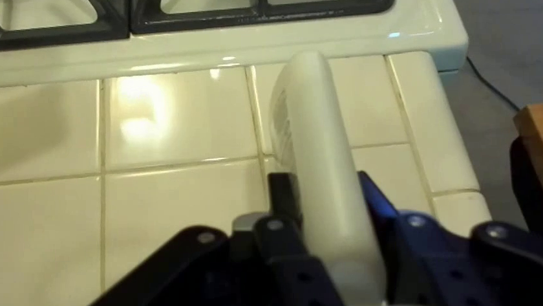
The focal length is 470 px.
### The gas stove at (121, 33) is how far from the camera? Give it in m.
Approx. 0.39 m

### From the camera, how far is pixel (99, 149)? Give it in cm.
Approx. 34 cm

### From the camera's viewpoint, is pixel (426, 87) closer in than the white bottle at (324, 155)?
Nope

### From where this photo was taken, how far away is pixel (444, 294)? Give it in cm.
Approx. 9 cm

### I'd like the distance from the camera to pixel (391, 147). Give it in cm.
Approx. 35 cm

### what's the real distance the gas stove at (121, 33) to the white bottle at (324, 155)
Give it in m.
Approx. 0.29 m

